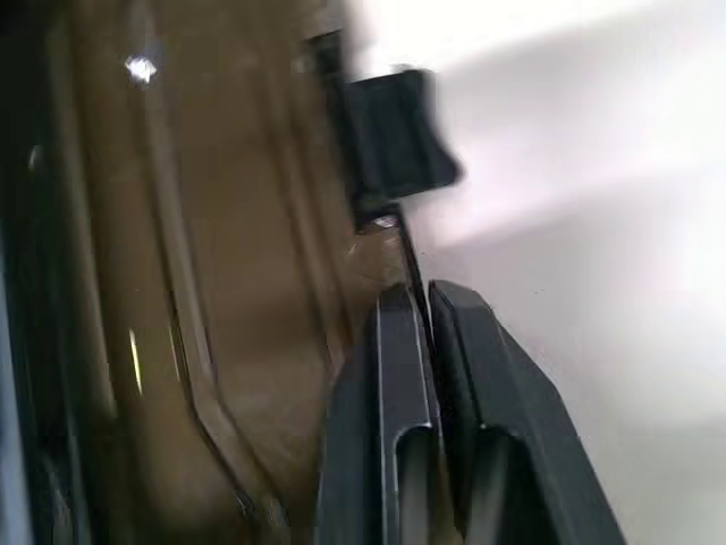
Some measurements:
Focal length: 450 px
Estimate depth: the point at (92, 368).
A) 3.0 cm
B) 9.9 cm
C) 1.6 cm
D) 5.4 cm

B

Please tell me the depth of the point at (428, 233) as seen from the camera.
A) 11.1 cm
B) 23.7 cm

A

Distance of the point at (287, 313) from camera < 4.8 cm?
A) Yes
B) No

B

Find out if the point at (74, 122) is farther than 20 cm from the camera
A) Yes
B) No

B

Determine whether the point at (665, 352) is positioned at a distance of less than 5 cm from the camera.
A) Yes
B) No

B

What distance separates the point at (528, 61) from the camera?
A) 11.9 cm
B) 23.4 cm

A

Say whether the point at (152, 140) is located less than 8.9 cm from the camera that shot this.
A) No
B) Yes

A

